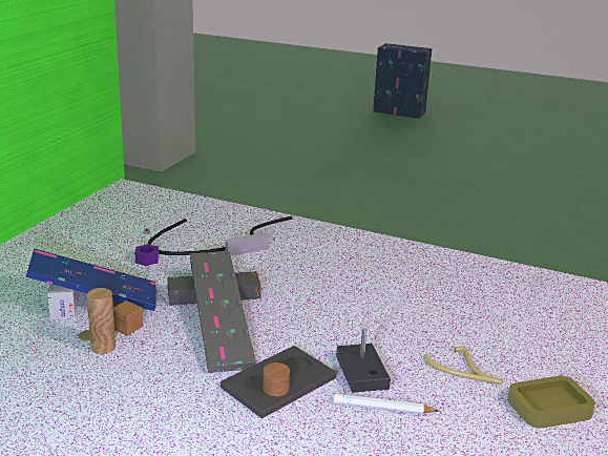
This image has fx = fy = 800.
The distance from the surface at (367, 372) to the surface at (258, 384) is 11.9 cm.
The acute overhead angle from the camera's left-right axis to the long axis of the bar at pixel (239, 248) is 26 deg.
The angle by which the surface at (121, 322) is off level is 90 deg.
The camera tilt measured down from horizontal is 25 deg.
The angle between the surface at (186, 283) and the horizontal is 0 deg.
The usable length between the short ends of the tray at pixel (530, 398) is 6.2 cm.
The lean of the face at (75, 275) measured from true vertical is 69 deg.
